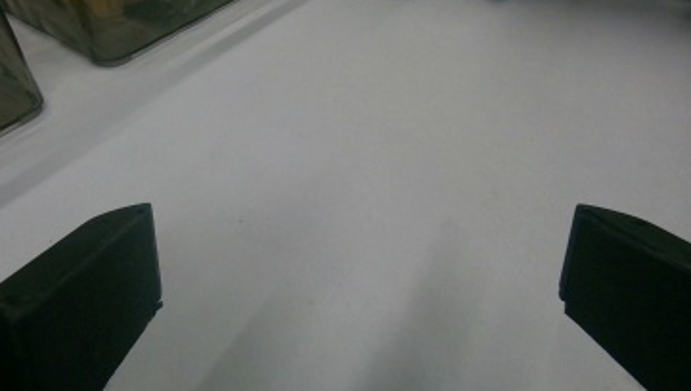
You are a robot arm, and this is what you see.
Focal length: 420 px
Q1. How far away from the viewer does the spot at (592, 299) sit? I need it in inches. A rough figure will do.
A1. 3 inches.

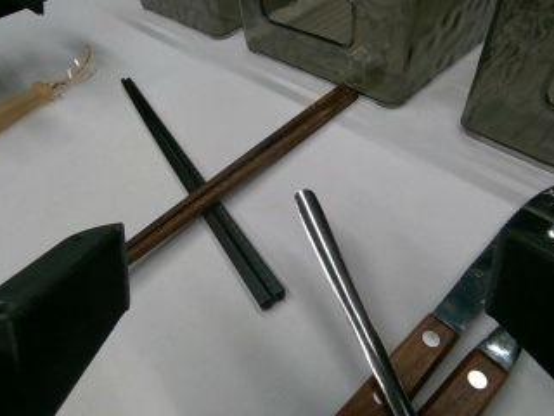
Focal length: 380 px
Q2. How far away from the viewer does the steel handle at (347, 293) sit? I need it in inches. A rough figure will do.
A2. 6 inches.

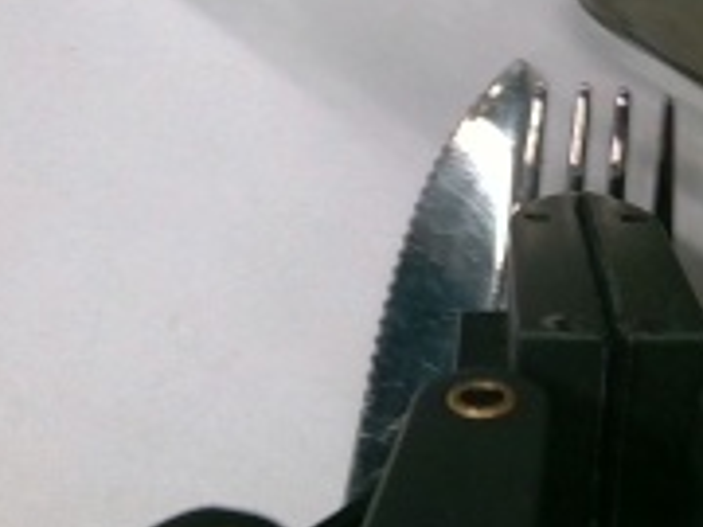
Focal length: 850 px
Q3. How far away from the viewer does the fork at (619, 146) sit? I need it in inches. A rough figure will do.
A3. 5 inches.

